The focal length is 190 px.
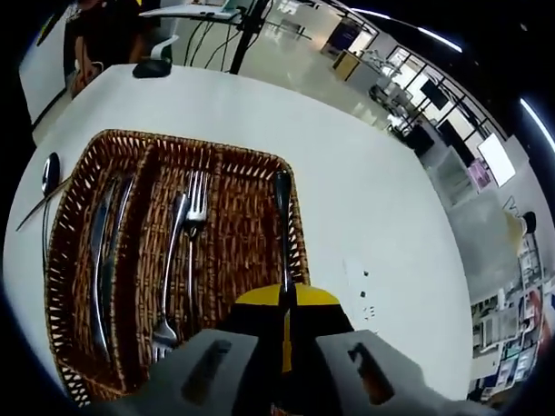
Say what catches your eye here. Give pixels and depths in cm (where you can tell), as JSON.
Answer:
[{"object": "silver utensil", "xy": [282, 228]}, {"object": "brown wicker basket", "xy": [211, 147], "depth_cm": 19.5}, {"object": "black mouse", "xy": [153, 68], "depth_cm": 27.4}]

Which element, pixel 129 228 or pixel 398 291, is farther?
pixel 398 291

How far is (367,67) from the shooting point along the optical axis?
332.0 centimetres

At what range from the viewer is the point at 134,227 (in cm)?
14.7

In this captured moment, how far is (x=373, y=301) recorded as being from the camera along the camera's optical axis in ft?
0.766

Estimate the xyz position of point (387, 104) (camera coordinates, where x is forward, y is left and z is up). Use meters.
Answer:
(4.210, -3.107, 2.934)

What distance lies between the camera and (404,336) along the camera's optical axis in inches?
8.62

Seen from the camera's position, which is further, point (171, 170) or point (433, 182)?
point (433, 182)

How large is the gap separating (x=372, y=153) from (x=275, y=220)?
0.372 metres

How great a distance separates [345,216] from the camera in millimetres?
291

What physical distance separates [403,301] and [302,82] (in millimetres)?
3386

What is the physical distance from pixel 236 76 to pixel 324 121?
25.1cm

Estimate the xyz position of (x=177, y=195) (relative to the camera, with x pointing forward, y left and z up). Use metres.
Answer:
(0.197, 0.113, 0.013)

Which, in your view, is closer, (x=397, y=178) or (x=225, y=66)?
(x=397, y=178)

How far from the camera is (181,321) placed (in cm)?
13.8

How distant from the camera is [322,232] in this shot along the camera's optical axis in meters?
0.257

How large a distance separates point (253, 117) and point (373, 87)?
5433mm

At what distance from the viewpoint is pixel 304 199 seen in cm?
27.4
